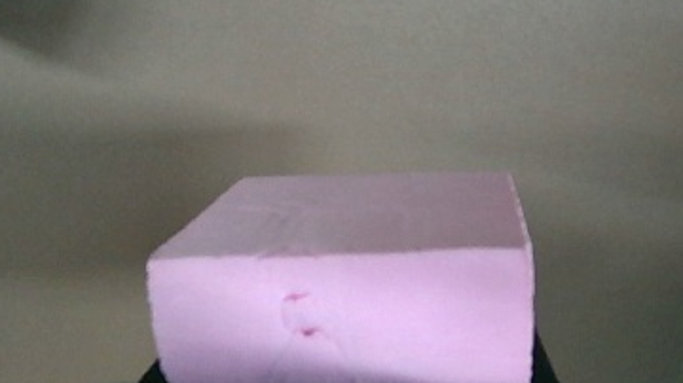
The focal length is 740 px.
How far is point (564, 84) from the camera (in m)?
0.29
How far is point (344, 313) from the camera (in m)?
0.11
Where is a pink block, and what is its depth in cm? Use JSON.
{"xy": [346, 317], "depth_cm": 11.3}
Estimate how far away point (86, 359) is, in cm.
27.1
